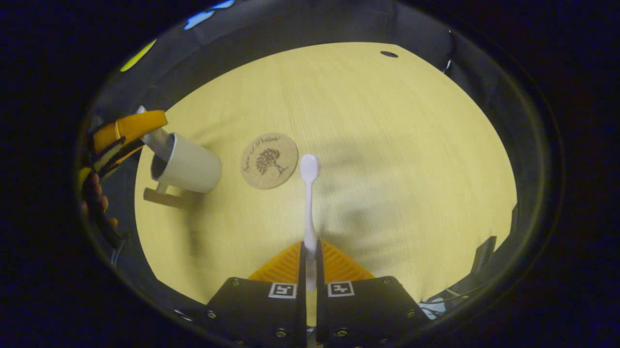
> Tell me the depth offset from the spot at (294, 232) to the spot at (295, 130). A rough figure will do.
The depth of the spot at (295, 130) minus the depth of the spot at (294, 232) comes out to 0.04 m.
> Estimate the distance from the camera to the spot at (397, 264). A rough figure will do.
The spot at (397, 264) sits 0.16 m from the camera.
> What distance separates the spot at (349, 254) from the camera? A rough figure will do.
Seen from the camera, the spot at (349, 254) lies at a depth of 0.17 m.
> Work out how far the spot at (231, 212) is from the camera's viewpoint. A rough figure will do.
The camera is separated from the spot at (231, 212) by 0.22 m.
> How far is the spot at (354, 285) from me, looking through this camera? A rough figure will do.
The camera sees the spot at (354, 285) at a depth of 0.07 m.
